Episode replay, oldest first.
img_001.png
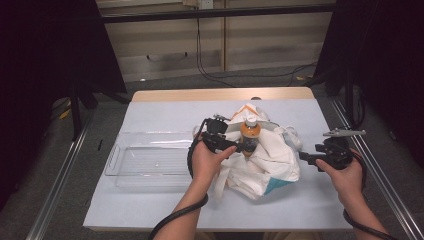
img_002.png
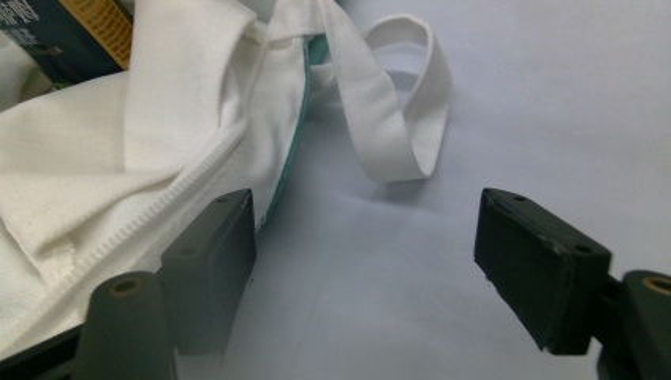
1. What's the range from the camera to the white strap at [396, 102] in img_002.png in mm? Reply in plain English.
I'd say 146 mm.
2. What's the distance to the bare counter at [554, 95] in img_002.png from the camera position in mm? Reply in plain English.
182 mm or so.
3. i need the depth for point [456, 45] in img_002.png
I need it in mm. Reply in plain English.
Roughly 210 mm.
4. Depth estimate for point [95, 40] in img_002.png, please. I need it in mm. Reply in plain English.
161 mm.
